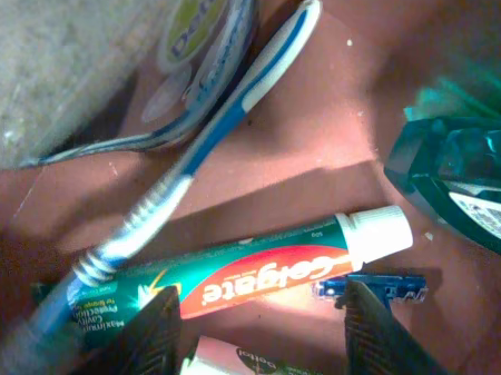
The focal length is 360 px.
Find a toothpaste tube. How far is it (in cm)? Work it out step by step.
Location: (243, 269)
Edge pixels: (74, 318), (407, 221)
Apparent size = √((407 − 74)² + (318 − 221)²) = 347 px
Real size ≈ 13.1 cm
Distance = focal length × real size / apparent size = 360 × 13.1 / 347 = 13.6 cm
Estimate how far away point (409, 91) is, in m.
0.143
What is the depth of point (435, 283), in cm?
14.7
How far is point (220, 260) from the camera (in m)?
0.135
